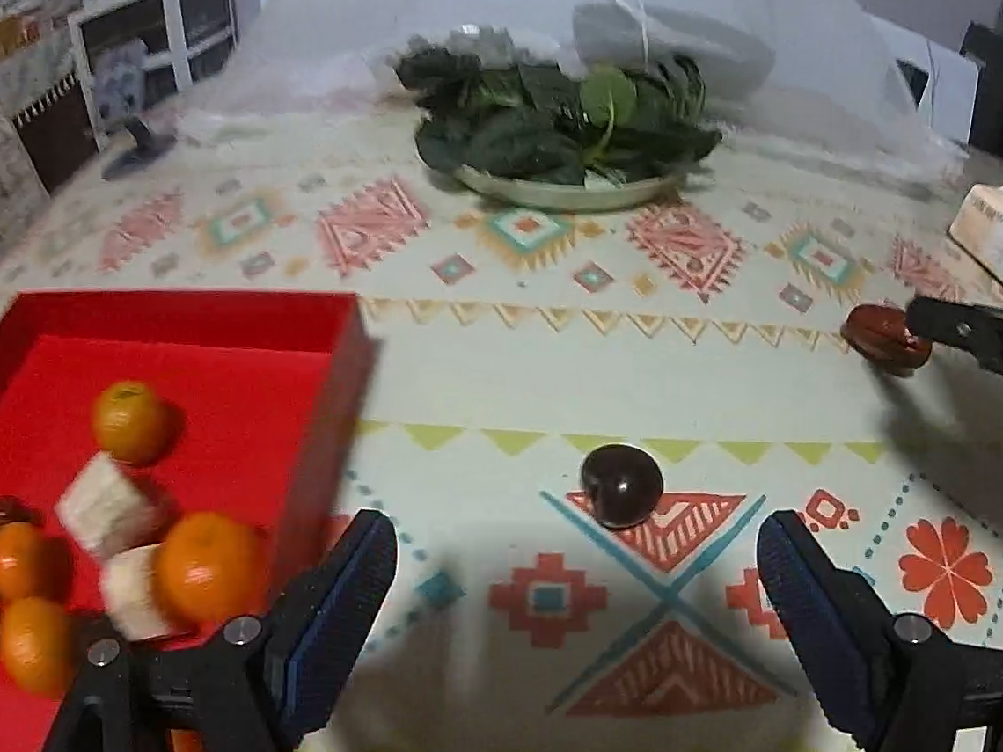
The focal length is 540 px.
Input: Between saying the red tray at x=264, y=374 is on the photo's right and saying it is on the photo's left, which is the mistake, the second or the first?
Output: The first
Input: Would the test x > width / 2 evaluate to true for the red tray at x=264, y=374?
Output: No
